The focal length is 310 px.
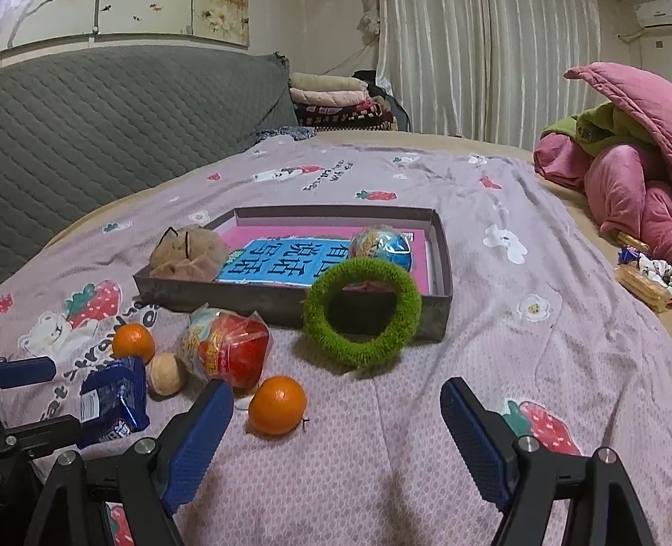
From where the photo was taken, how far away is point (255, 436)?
0.509ft

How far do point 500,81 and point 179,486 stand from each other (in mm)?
2972

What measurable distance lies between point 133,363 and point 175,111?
1.081 meters

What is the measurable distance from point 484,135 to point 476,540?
2.896 meters

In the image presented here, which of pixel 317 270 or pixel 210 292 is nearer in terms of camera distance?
pixel 210 292

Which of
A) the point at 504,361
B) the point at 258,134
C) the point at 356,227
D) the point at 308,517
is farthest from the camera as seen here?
the point at 258,134

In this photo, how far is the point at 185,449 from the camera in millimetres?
67

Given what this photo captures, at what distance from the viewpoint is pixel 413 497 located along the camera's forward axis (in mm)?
116

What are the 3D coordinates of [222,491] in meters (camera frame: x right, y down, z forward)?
(-0.060, 0.111, 0.120)

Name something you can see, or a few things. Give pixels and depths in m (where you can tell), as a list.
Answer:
- blue snack packet (113, 401): 0.145 m
- shallow grey box (287, 304): 0.230 m
- green fuzzy ring (361, 312)
- walnut (166, 374): 0.180 m
- beige pouch (187, 250): 0.289 m
- wrapped toy egg (381, 247): 0.244 m

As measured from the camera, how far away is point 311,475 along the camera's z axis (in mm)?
133

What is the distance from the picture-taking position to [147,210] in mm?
573

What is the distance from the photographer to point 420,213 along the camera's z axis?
1.293 ft

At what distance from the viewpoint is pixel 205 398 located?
0.093 metres

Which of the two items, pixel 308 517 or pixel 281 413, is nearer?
pixel 308 517

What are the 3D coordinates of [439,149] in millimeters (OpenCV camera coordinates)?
(369, -455, 1001)

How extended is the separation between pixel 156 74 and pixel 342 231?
3.285 ft

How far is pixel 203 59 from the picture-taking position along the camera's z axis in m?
1.006
